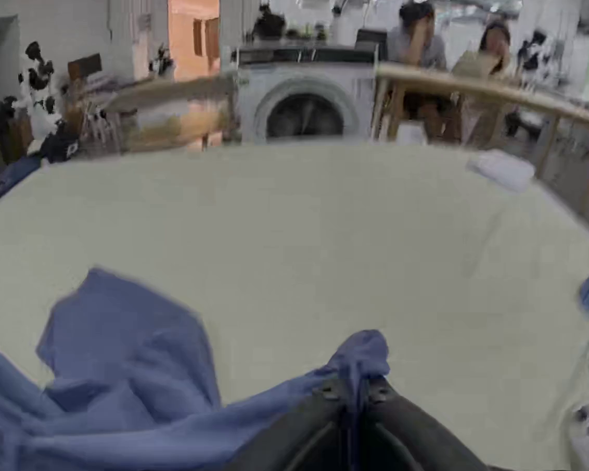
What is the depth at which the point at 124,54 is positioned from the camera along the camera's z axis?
448.5 cm

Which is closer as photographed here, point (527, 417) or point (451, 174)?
point (527, 417)

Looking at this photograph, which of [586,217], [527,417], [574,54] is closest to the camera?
[527,417]

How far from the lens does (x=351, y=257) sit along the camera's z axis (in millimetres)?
397

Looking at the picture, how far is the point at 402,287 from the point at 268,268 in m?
0.17

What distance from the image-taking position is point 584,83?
2573mm

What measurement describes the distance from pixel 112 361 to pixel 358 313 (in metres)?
0.27

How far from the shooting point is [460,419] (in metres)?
0.20

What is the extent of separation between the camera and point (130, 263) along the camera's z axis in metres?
0.41

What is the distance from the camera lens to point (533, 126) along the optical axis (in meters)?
2.82

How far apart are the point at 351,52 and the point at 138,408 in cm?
128.4

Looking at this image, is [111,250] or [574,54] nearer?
[111,250]

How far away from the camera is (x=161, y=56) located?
2.90 metres

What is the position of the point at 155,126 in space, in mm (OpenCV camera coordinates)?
(-926, -694, 1741)

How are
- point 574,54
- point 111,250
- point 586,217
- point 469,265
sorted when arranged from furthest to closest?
1. point 574,54
2. point 586,217
3. point 111,250
4. point 469,265

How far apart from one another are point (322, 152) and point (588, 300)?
672 millimetres

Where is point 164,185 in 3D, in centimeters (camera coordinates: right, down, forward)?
(-29.9, -11.4, 63.8)

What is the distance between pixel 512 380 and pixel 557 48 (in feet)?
22.52

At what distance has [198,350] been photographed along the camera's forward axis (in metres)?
0.27

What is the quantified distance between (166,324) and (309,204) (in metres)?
0.32

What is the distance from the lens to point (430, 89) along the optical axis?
1115 millimetres

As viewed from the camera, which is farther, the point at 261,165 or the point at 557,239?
the point at 261,165

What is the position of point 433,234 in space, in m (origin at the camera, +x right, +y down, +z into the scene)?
(0.216, -0.002, 0.428)
